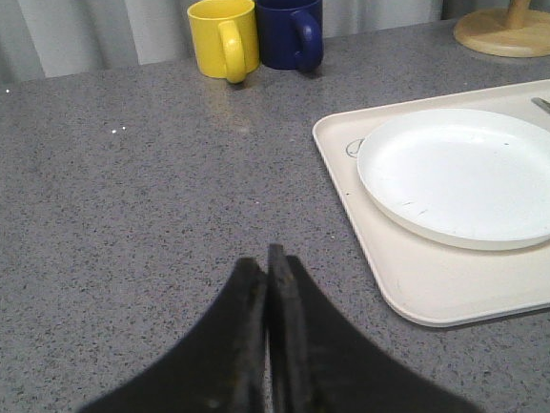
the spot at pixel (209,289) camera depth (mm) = 349
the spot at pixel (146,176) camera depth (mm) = 461
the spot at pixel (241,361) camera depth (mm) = 73
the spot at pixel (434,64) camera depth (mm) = 598
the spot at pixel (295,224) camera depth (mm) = 394
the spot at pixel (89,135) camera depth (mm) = 531
